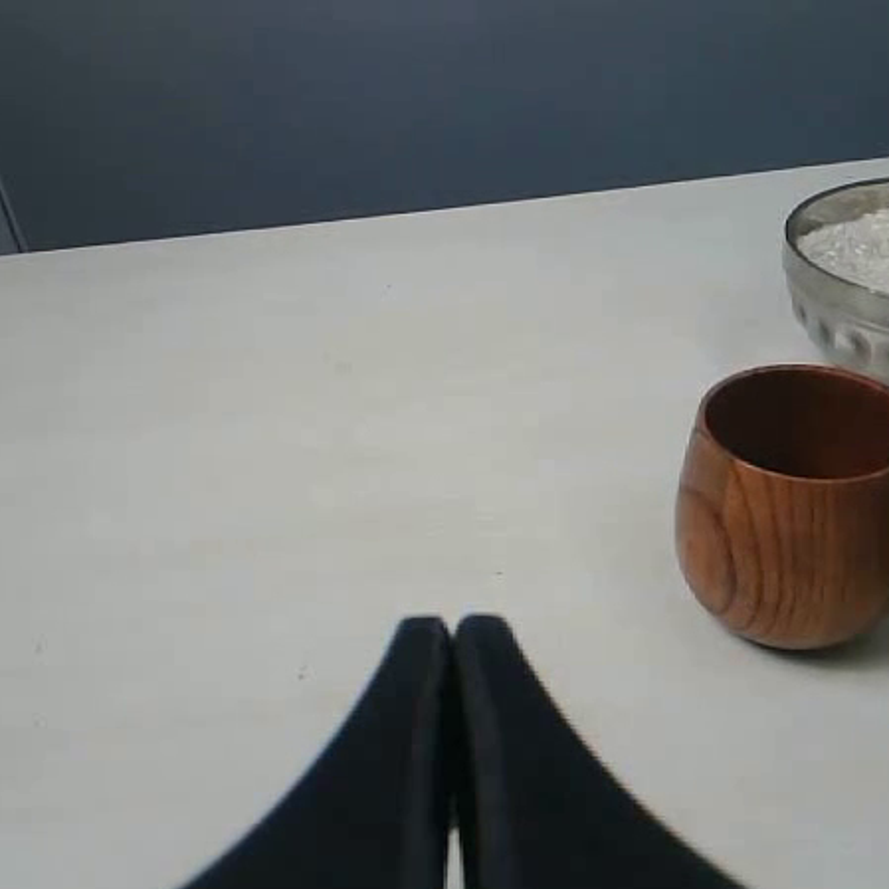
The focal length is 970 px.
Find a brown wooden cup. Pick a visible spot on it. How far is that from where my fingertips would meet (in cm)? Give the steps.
Where the fingertips would meet: at (453, 691), depth ≈ 12.0 cm
Brown wooden cup: at (785, 573), depth ≈ 29.7 cm
Forward = object depth - fingertip depth = 29.7 - 12.0 = 17.7 cm
Right of the fingertips ≈ 10.3 cm
Down from the fingertips ≈ 1.1 cm
Straight-line distance = √(forward² + right² + down²) = √(17.7² + 10.3² + 1.1²) = 20.5 cm
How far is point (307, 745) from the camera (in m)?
0.315
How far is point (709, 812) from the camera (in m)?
0.285
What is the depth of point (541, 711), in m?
0.091
